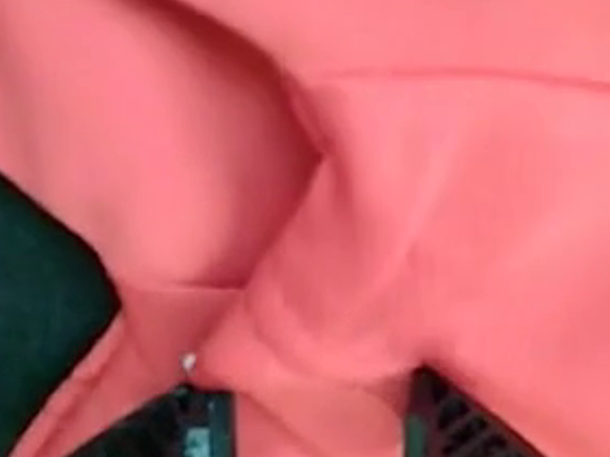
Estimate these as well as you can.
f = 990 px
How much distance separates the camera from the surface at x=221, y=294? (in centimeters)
Close to 12.9 centimeters.

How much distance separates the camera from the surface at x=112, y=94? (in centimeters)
Close to 11.7 centimeters.

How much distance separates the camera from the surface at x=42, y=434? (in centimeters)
Close to 14.2 centimeters.

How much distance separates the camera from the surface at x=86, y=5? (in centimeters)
Close to 11.3 centimeters.

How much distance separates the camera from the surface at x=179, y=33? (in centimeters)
Close to 11.6 centimeters.

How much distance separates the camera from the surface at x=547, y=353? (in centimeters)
Close to 13.6 centimeters.

